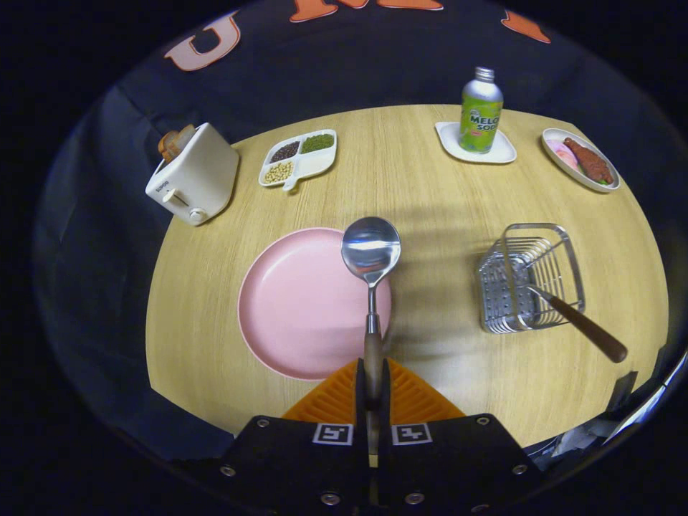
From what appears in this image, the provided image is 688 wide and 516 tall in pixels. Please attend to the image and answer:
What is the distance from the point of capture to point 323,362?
0.252 metres

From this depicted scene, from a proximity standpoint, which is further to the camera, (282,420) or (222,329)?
(222,329)

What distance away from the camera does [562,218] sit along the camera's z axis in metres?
0.233

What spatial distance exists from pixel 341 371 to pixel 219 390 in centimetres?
31.6

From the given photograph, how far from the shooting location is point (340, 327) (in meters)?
0.267

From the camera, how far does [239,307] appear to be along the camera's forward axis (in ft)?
0.948

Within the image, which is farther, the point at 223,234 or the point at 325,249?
the point at 223,234

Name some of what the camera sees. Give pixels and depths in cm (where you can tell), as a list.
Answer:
- metal spoon (372, 251): 16.1 cm
- cream toaster (195, 175): 33.7 cm
- fork (582, 326)
- wire cutlery holder (531, 275)
- green soda bottle (480, 114): 23.7 cm
- round wooden table (411, 180): 33.7 cm

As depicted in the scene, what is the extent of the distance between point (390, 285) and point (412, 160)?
9.78 inches

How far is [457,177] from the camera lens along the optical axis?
1.037 ft

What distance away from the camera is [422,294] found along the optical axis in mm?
260

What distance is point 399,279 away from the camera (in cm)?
27.6

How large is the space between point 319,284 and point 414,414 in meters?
0.235

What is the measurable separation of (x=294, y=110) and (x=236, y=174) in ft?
1.115

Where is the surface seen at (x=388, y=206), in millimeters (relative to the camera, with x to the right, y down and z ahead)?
(63, -87, 327)

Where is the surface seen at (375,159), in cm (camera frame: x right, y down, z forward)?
(5.0, -20.1, 38.0)

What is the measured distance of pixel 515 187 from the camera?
27.9cm

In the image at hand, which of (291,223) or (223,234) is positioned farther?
(223,234)
